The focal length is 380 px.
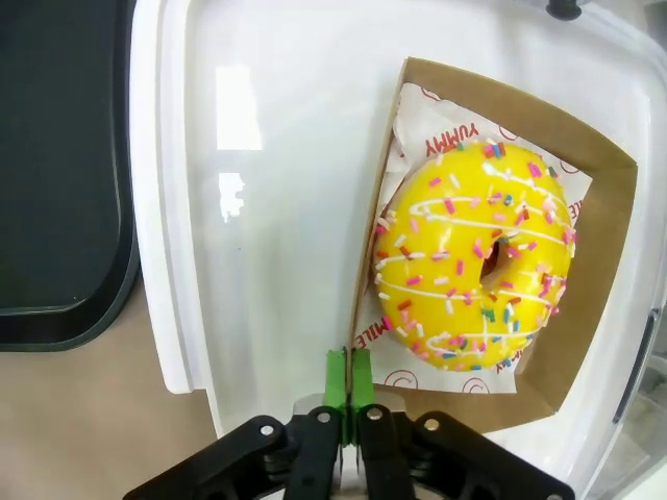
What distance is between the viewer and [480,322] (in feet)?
0.422

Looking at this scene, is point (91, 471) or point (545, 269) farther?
point (91, 471)

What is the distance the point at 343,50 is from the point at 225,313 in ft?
0.364

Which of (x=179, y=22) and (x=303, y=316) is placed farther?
(x=303, y=316)

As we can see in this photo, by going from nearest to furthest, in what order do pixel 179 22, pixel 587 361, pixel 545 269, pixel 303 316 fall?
pixel 179 22 → pixel 545 269 → pixel 303 316 → pixel 587 361

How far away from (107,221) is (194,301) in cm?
5.3

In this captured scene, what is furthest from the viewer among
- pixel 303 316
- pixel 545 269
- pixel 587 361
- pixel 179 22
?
pixel 587 361

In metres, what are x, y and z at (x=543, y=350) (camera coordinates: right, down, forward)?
(0.115, 0.051, 0.181)

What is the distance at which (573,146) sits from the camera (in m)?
0.147

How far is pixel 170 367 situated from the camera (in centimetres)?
12.7

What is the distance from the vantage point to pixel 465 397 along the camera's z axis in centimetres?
17.1

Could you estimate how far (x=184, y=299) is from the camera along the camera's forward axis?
125 millimetres

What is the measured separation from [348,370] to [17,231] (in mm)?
155

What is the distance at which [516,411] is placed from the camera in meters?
0.170

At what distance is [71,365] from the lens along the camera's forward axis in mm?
143

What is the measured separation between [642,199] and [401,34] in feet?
0.627

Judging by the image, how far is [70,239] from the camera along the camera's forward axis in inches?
5.17

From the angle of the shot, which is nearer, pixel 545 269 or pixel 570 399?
pixel 545 269

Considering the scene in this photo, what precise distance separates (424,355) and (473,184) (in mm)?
65

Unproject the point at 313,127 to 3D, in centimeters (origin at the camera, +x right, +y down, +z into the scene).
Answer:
(-0.8, -4.8, 13.3)

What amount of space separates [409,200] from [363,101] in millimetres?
44

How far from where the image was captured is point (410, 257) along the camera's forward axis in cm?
12.3

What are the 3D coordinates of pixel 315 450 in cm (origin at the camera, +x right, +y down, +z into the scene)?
(-0.5, 4.8, 8.6)
